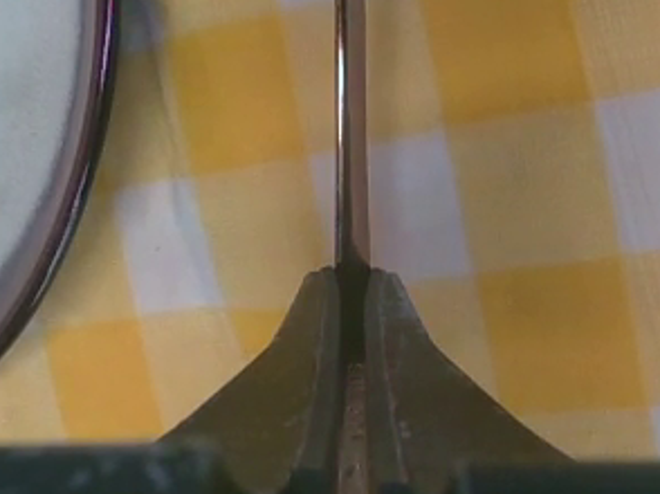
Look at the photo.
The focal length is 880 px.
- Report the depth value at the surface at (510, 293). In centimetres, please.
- 14.8 centimetres
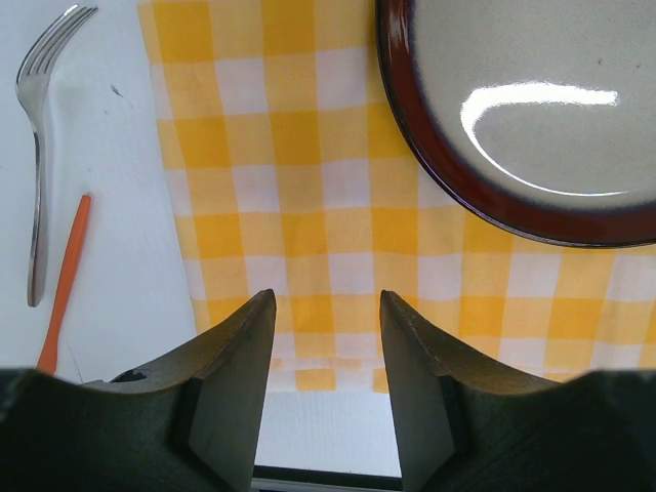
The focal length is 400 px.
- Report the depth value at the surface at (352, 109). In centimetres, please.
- 18.8 centimetres
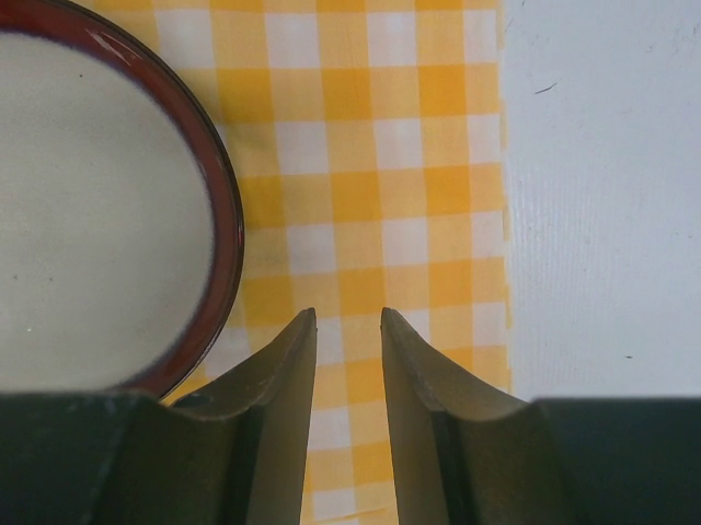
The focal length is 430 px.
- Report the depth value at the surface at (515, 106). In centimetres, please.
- 23.0 centimetres
